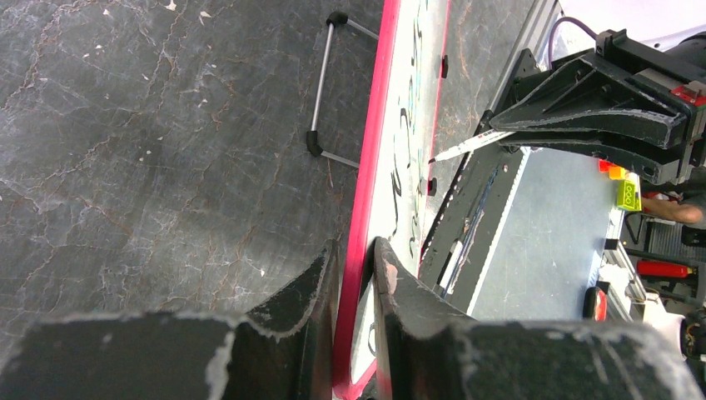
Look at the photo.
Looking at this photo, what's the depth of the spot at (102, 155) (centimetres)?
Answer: Around 24.7 cm.
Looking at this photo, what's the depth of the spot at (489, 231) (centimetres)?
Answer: Around 53.5 cm.
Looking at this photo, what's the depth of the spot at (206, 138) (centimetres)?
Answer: Around 29.1 cm.
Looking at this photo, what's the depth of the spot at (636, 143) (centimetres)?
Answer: Around 24.5 cm.
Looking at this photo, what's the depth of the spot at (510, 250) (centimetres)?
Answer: Around 57.0 cm.
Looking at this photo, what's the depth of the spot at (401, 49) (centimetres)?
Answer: Around 14.8 cm.
